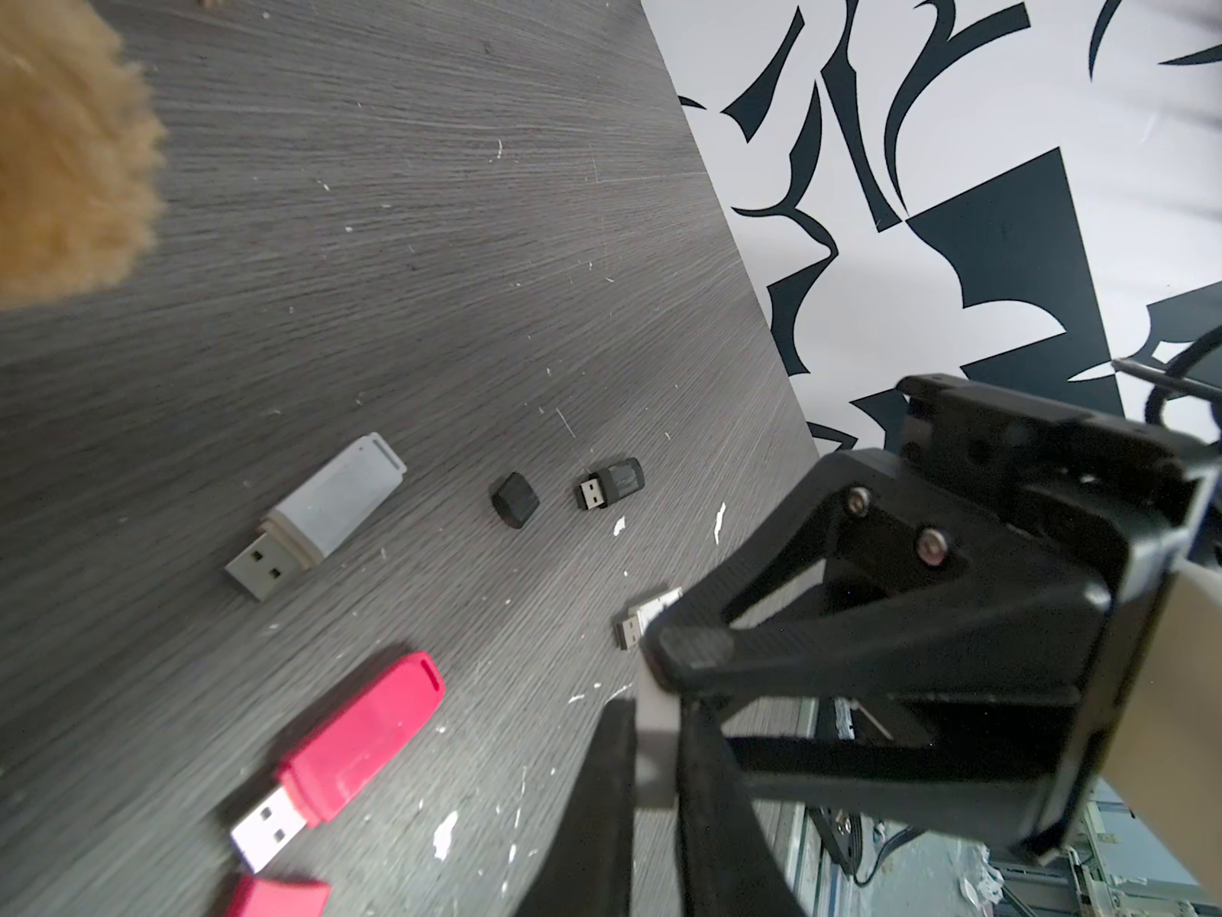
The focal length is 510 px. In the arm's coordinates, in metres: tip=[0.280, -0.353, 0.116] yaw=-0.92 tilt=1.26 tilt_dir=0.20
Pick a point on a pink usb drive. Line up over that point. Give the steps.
Pink usb drive: at (346, 753)
Going straight down, the gripper lands at: (384, 748)
Gap right in the picture ~ -0.010 m
Gap up in the picture ~ -0.001 m
Picture right, in the arm's axes = (cos(yaw), sin(yaw)) = (cos(-0.92), sin(-0.92)) = (0.606, -0.796)
Picture up, in the arm's axes = (-sin(yaw), cos(yaw)) = (0.796, 0.606)
Move = gap right * picture right + gap up * picture up = -0.010 * (0.606, -0.796) + (-0.001) * (0.796, 0.606) = (-0.007, 0.007) m
New position = tip + move = (0.280, -0.353) + (-0.007, 0.007) = (0.273, -0.346) m
Length of the move = sqrt((-0.007)**2 + 0.007**2) = 0.010 m
Lined up already (within 0.02 m)? 0.010 < 0.02, so yes
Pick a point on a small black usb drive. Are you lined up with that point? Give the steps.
Small black usb drive: at (615, 482)
Going straight down, the gripper lands at: (384, 748)
Gap right in the picture ~ 0.092 m
Gap up in the picture ~ 0.116 m
Picture right, in the arm's axes = (cos(yaw), sin(yaw)) = (cos(-0.92), sin(-0.92)) = (0.606, -0.796)
Picture up, in the arm's axes = (-sin(yaw), cos(yaw)) = (0.796, 0.606)
Move = gap right * picture right + gap up * picture up = 0.092 * (0.606, -0.796) + 0.116 * (0.796, 0.606) = (0.148, -0.003) m
New position = tip + move = (0.280, -0.353) + (0.148, -0.003) = (0.428, -0.356) m
Length of the move = sqrt(0.148**2 + (-0.003)**2) = 0.148 m
Lined up (within 0.02 m)? 0.148 >= 0.02, so no
